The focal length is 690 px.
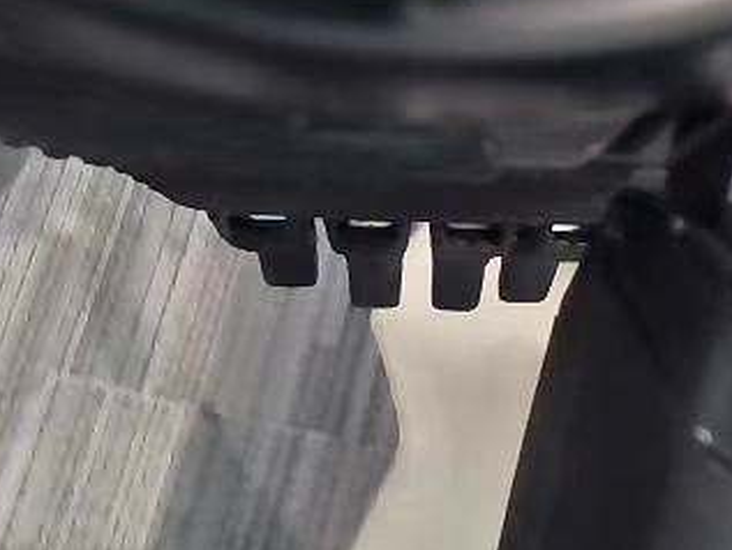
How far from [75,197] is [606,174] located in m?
0.548

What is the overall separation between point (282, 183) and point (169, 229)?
515mm

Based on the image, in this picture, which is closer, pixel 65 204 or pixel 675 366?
pixel 675 366

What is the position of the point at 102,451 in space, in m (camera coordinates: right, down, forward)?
(-0.198, 0.135, 0.533)

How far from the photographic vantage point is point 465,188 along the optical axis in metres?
0.073

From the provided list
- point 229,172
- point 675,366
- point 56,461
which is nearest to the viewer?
point 675,366

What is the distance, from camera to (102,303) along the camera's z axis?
54.8 cm

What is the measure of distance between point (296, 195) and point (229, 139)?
0.67 inches

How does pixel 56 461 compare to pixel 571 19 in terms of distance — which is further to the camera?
pixel 56 461

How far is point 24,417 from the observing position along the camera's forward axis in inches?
20.60

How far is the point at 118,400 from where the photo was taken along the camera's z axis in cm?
54.2

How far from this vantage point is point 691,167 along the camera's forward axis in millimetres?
53

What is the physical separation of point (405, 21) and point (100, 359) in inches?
21.30

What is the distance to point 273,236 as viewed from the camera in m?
0.111

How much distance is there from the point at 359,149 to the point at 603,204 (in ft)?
0.089

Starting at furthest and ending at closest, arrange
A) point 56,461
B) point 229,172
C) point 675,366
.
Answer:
point 56,461 > point 229,172 > point 675,366

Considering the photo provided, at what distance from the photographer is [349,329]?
599mm

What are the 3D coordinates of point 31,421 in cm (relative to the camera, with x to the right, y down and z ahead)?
(-24.3, 10.9, 52.4)

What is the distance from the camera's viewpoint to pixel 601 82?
0.051 metres

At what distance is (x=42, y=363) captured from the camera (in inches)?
20.93

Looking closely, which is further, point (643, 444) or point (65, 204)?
point (65, 204)

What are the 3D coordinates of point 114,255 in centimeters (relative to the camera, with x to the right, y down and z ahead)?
(-19.2, -1.3, 55.7)

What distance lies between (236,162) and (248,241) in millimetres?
43
